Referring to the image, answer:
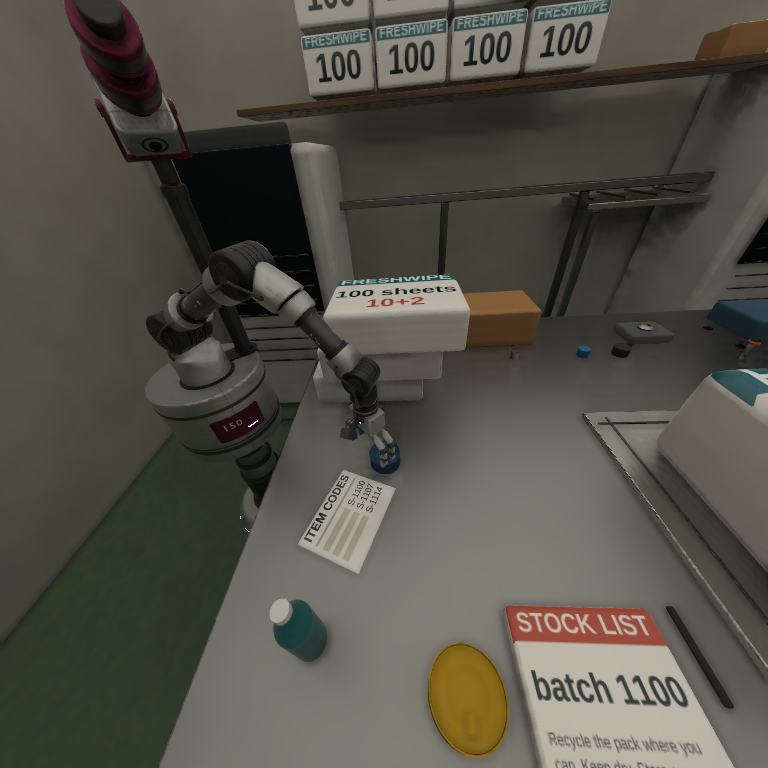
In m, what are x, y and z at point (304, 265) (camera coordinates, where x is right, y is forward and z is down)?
(-0.474, 1.690, -0.706)

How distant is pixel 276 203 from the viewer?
149.6 centimetres

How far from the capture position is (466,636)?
0.576m

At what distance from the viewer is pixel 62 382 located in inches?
61.88

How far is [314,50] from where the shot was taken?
4.764ft

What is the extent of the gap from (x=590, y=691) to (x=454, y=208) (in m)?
2.590

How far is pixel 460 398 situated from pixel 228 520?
1.548m

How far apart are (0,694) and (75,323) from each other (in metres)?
1.715

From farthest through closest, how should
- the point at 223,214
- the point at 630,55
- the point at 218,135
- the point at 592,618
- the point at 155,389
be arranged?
the point at 630,55 > the point at 223,214 > the point at 218,135 > the point at 155,389 > the point at 592,618

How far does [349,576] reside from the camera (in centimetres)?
67.4

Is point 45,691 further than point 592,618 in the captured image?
Yes

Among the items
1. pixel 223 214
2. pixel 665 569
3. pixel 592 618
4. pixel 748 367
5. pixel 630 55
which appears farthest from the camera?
pixel 630 55

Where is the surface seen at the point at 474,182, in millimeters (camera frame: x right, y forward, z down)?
(676, 2120, -1506)

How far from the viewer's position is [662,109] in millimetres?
1842

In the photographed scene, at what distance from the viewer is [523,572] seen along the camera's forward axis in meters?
0.655

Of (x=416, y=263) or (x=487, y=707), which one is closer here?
(x=487, y=707)

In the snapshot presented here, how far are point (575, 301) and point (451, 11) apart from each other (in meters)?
2.205

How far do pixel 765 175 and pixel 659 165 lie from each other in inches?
27.03

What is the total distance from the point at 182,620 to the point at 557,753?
1594 millimetres

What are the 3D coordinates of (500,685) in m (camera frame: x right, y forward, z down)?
(0.201, 0.490, 0.521)

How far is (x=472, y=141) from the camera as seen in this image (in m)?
1.975

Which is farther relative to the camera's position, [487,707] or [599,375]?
[599,375]

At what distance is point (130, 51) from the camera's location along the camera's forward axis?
1.464 feet
